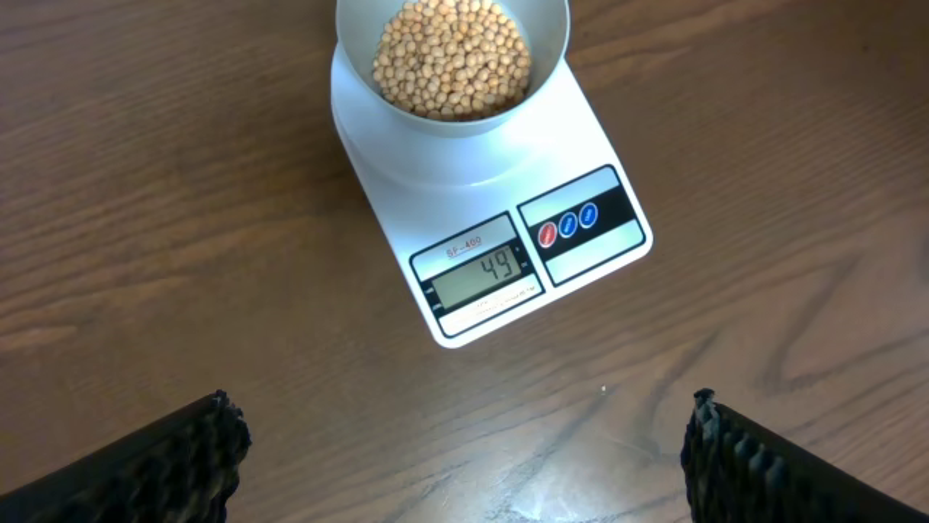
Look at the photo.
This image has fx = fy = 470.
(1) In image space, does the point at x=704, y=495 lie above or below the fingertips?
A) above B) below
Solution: B) below
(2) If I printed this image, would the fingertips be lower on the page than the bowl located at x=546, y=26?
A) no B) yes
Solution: B) yes
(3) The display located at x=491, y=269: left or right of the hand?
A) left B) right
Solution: B) right
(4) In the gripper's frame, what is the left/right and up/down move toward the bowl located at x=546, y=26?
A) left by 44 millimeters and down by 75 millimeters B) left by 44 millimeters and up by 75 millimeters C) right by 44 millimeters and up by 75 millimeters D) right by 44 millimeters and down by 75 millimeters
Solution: C) right by 44 millimeters and up by 75 millimeters
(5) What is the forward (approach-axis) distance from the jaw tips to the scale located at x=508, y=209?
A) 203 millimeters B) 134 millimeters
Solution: A) 203 millimeters
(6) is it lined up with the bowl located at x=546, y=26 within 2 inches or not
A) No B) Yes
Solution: A) No
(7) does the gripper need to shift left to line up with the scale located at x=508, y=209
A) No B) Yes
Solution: A) No
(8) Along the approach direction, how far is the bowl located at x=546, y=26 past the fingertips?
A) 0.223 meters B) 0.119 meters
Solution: A) 0.223 meters
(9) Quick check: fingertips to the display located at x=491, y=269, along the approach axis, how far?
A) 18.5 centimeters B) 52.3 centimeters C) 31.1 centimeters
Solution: A) 18.5 centimeters
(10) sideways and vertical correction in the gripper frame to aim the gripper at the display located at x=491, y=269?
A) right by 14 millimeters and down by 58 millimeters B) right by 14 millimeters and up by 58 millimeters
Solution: A) right by 14 millimeters and down by 58 millimeters
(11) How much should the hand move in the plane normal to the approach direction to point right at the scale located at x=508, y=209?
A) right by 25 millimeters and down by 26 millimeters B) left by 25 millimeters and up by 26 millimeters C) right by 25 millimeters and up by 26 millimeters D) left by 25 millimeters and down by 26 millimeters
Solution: A) right by 25 millimeters and down by 26 millimeters
